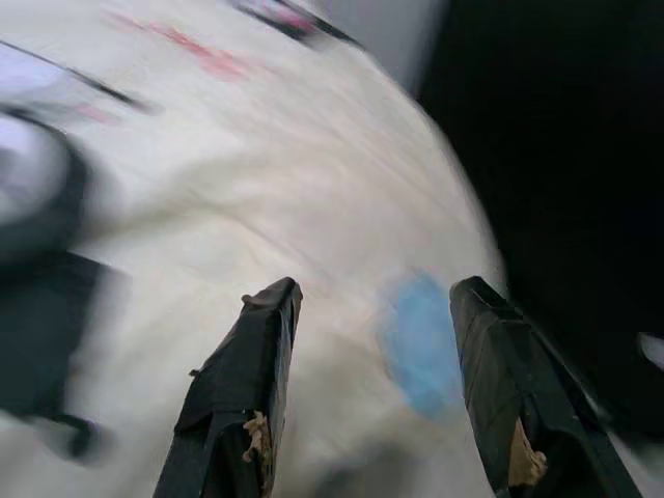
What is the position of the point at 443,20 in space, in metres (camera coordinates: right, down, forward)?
(0.247, -0.500, 0.943)

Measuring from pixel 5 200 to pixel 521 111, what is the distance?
2.827 feet

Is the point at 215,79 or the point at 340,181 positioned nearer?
the point at 340,181

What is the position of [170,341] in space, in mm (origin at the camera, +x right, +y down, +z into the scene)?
(-58, 35, 151)

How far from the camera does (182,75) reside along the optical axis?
10.64 inches

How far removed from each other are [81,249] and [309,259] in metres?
0.092

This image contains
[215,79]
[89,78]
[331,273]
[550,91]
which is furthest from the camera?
[550,91]

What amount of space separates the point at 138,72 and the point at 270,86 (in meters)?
0.084

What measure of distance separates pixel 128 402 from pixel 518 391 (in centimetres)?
11.7

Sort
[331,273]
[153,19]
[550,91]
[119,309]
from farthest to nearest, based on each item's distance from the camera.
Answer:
[550,91] → [153,19] → [331,273] → [119,309]

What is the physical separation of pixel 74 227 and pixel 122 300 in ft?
0.122

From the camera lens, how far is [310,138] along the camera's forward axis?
24.4 centimetres

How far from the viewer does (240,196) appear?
0.201 meters

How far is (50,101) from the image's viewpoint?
0.207 m

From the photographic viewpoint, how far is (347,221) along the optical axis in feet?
0.686

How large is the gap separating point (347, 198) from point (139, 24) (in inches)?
9.96

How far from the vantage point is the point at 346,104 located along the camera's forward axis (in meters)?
0.311

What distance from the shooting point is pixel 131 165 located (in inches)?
7.56

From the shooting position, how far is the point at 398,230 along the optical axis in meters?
0.220

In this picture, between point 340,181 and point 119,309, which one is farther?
point 340,181

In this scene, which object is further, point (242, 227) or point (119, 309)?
point (242, 227)

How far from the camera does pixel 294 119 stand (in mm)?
257

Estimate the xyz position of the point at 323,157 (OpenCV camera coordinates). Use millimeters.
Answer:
(-6, -47, 233)
